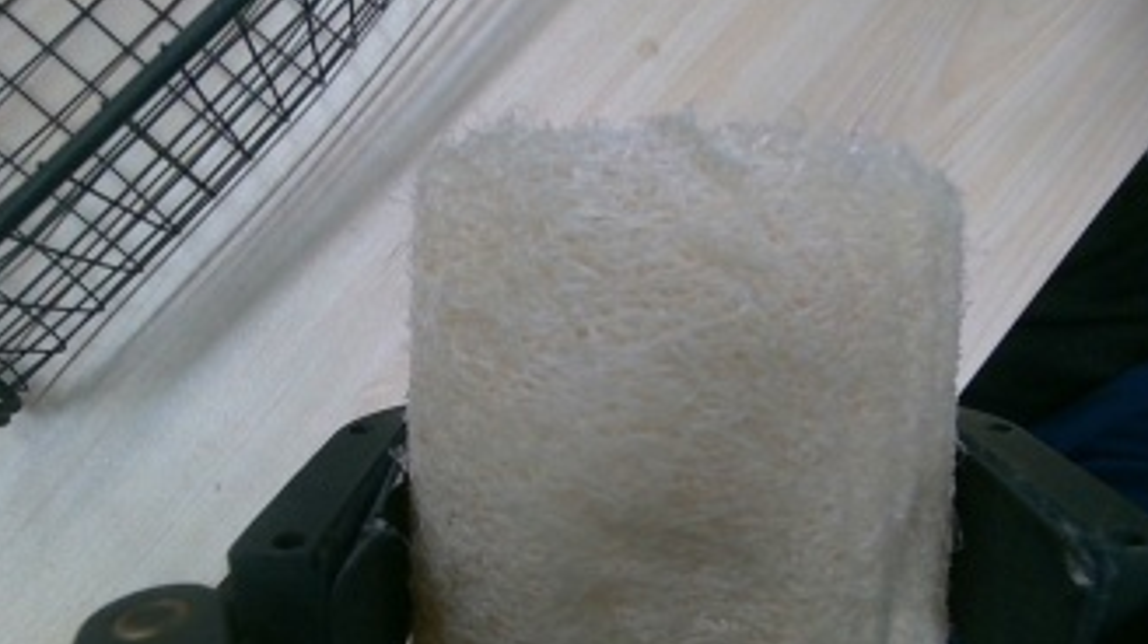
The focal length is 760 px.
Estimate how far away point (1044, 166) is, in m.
0.258
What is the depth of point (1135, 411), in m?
0.312
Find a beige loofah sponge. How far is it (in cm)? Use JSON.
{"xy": [684, 474], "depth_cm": 6.8}
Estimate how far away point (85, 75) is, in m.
0.187
